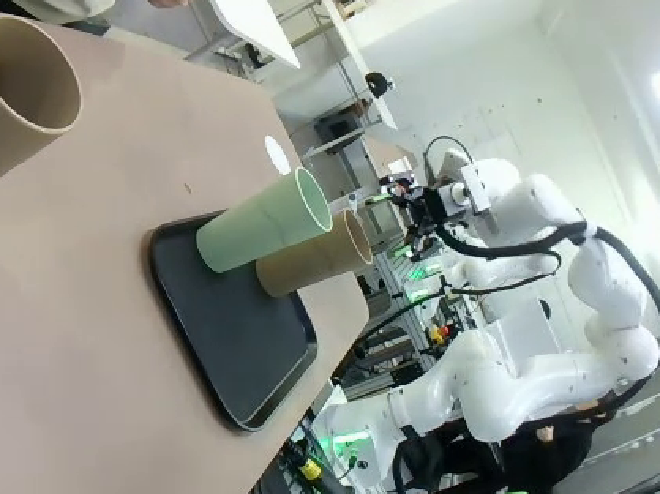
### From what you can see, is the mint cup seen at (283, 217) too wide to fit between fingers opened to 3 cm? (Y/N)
Y.

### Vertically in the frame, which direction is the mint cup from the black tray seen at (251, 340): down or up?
Up.

